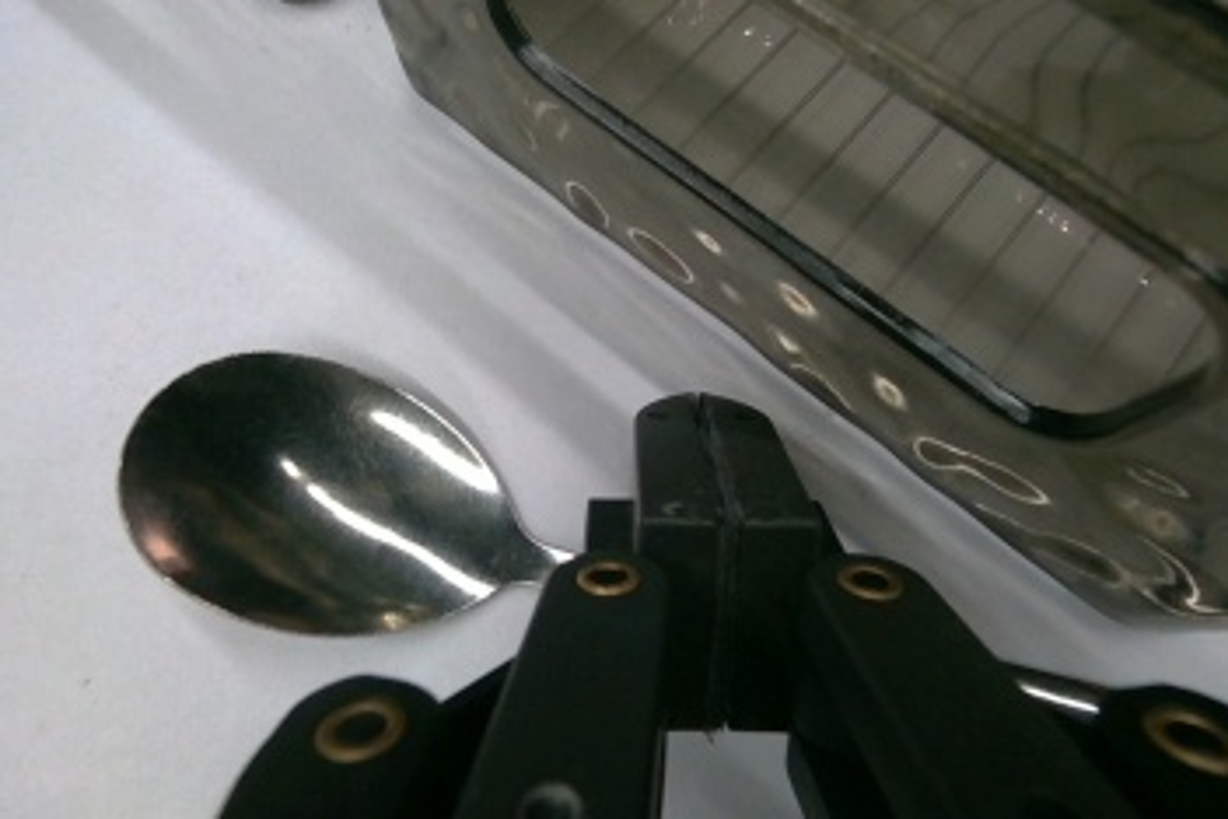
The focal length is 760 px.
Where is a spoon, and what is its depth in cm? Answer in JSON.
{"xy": [316, 509], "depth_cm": 10.7}
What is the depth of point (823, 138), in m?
0.13
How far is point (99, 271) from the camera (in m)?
0.12
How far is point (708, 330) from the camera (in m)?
0.12
